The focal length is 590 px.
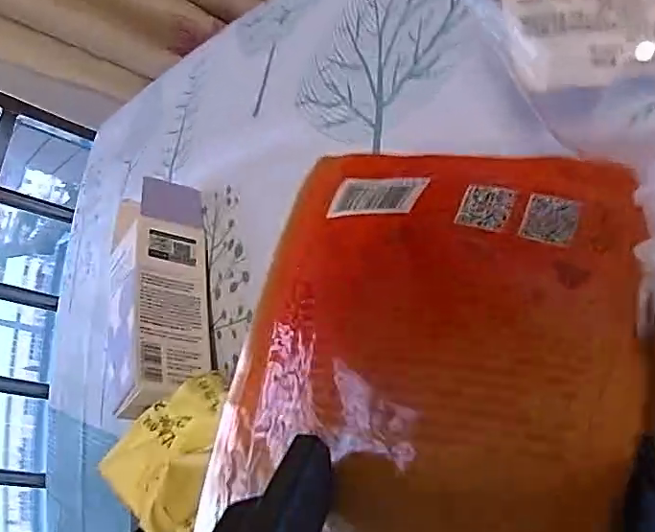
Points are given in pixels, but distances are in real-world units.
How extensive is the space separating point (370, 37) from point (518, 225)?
5.21 inches

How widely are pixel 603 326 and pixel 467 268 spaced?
0.105ft

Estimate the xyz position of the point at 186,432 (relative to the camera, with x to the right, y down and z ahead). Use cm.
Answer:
(-4.7, 5.2, 18.0)

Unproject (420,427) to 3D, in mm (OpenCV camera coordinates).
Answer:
(18, 32, 113)

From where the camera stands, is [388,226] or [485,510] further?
[388,226]

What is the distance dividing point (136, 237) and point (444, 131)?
0.146 metres

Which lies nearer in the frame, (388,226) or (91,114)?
(388,226)

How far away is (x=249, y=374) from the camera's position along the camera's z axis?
0.144 metres

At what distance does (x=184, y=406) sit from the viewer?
0.614 ft

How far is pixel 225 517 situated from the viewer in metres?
0.093

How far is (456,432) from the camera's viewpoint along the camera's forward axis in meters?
0.109

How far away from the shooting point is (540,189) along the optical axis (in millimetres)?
128

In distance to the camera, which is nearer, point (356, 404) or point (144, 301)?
point (356, 404)

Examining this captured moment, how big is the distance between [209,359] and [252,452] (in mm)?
119

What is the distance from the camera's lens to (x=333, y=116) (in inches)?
8.96

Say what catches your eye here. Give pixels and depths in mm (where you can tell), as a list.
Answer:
- clear plastic wrapper (594, 26)
- orange snack bag (470, 324): 118 mm

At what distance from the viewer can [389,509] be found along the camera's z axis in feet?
0.363

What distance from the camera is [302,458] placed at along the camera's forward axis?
10.8cm
